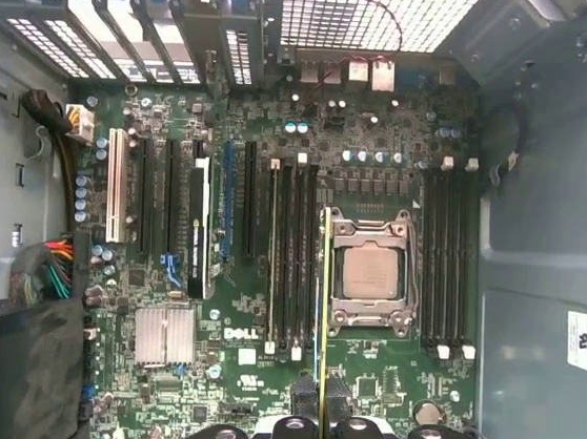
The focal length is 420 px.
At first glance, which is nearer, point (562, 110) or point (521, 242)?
point (562, 110)

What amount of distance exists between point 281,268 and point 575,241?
7.70 inches

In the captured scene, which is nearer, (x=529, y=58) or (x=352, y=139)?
(x=529, y=58)

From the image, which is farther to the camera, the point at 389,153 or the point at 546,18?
the point at 389,153

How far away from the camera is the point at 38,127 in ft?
0.907

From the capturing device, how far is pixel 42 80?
0.289 meters

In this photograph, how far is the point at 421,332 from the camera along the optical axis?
1.092 ft

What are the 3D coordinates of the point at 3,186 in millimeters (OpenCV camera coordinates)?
(-175, -20, 249)

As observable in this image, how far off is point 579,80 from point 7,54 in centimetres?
33.4

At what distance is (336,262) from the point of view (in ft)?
1.069

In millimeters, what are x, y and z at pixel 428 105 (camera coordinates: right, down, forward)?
(111, -93, 345)

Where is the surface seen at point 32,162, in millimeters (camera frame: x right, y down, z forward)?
(-175, -38, 278)

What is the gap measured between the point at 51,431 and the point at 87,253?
12.3cm

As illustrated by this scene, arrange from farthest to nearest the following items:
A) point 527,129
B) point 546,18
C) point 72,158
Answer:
point 72,158, point 527,129, point 546,18

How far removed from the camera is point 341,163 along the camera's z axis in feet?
1.107

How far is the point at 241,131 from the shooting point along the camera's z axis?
335 mm

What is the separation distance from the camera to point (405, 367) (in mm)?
332

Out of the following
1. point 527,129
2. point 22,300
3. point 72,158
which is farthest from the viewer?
point 72,158

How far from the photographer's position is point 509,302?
0.297 m

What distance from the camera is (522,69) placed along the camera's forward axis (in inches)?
10.57

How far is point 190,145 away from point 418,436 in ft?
0.911

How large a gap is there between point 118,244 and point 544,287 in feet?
0.994

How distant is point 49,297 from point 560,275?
0.329 meters
